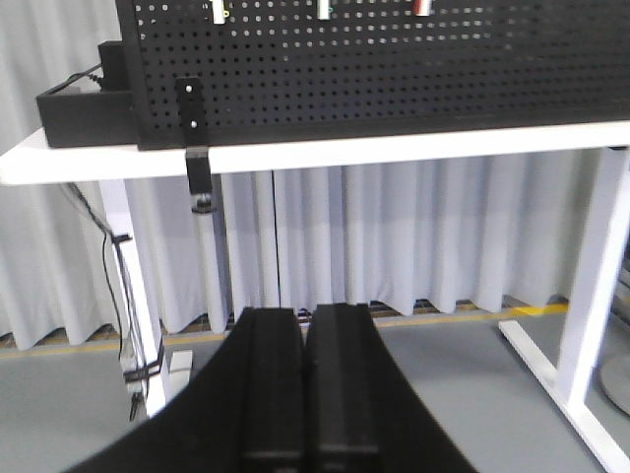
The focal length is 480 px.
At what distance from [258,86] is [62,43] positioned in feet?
2.88

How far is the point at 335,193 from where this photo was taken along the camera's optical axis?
1.46 m

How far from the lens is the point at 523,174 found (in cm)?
151.6

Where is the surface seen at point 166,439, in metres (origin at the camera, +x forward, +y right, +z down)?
(0.069, -0.019, 0.032)

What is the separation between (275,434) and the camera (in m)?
0.08

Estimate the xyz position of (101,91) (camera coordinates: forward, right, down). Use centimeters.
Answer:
(70.7, -29.2, -17.9)

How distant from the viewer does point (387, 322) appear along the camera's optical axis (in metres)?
1.64

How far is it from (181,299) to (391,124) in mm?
1089

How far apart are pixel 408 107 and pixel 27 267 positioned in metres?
1.31

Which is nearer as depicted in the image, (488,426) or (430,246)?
(488,426)

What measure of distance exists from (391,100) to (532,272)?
1.25 m

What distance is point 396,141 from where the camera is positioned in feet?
2.24

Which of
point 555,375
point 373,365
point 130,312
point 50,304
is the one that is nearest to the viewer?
point 373,365

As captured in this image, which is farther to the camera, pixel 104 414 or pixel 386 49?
pixel 104 414

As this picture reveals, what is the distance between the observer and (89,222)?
144.7 centimetres

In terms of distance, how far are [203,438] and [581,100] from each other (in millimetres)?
777

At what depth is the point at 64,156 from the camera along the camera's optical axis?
653mm

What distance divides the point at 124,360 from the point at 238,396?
1.09m

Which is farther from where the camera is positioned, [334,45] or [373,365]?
[334,45]

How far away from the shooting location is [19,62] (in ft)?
4.19

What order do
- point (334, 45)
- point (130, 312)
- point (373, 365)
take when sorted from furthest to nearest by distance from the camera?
point (130, 312), point (334, 45), point (373, 365)

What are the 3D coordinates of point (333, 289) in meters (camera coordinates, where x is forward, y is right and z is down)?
(1.599, 0.097, 0.245)

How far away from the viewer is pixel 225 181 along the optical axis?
1.37m
